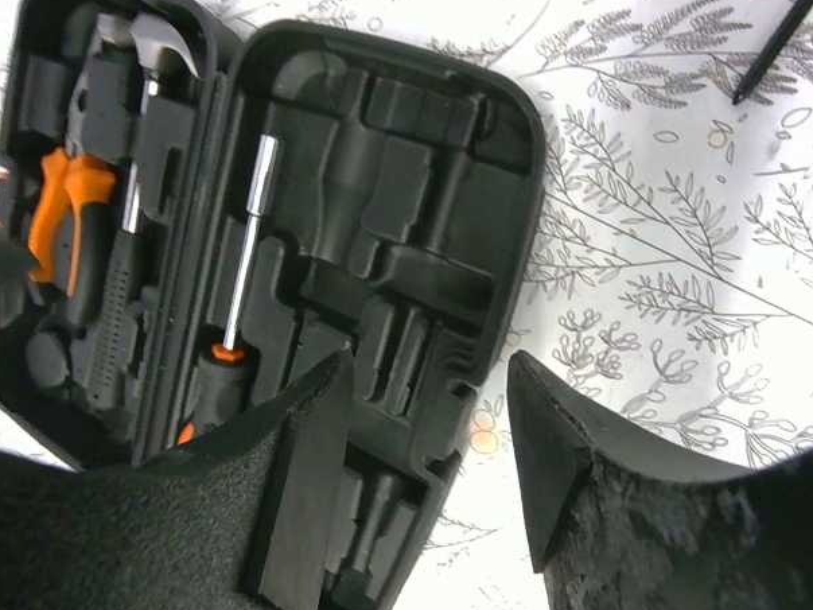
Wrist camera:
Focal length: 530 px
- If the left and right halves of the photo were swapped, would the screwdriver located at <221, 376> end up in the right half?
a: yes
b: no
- a
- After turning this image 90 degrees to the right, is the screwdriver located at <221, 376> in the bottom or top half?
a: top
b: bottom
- a
